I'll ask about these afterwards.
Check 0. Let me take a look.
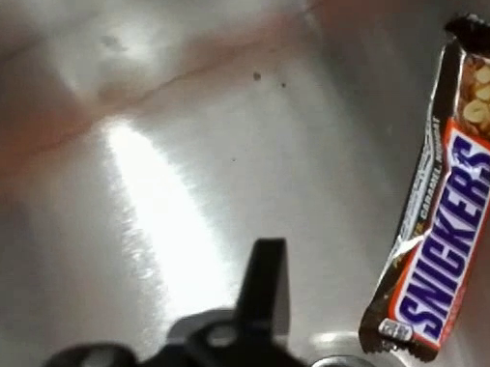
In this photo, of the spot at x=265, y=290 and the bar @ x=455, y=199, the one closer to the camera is the spot at x=265, y=290.
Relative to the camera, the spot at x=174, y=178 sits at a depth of 28.4 centimetres.
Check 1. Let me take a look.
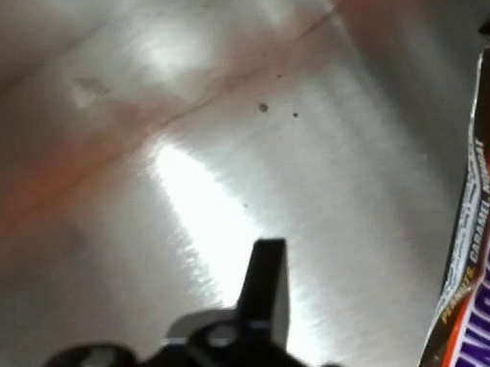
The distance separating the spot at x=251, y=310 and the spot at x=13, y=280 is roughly 16.7 centimetres.
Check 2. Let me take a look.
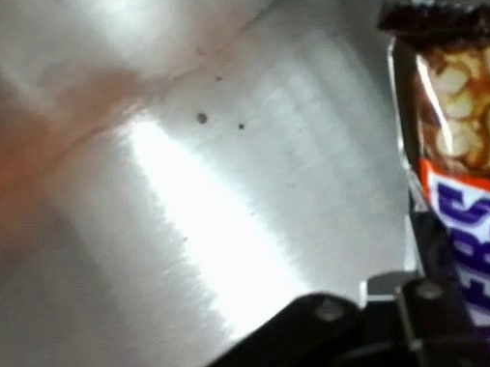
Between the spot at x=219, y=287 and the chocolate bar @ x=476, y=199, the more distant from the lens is the spot at x=219, y=287.
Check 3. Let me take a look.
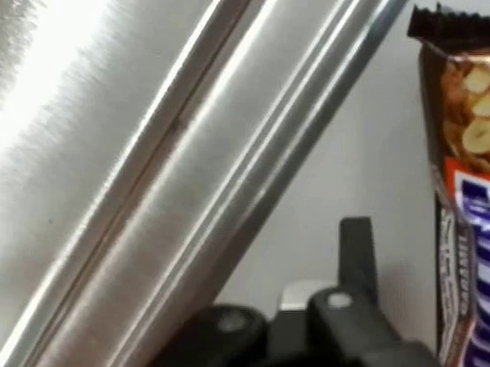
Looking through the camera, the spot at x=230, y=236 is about 19.4 centimetres away.
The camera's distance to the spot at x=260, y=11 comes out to 18.6 centimetres.
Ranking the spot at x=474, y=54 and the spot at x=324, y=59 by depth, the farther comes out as the spot at x=324, y=59.
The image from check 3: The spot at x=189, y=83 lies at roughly 29.3 centimetres from the camera.
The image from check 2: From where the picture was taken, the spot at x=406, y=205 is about 17.3 centimetres away.
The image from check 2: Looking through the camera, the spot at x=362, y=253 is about 17.9 centimetres away.
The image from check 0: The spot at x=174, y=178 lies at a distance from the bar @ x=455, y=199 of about 11.0 centimetres.
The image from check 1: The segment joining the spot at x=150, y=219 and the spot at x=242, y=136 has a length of 4.5 centimetres.
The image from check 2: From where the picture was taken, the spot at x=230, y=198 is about 18.7 centimetres away.
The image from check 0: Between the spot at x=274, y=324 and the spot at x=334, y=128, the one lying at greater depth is the spot at x=334, y=128.
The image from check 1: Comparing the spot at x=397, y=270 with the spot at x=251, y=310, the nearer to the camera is the spot at x=251, y=310.
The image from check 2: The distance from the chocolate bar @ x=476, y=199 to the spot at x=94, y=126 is 10.4 centimetres.
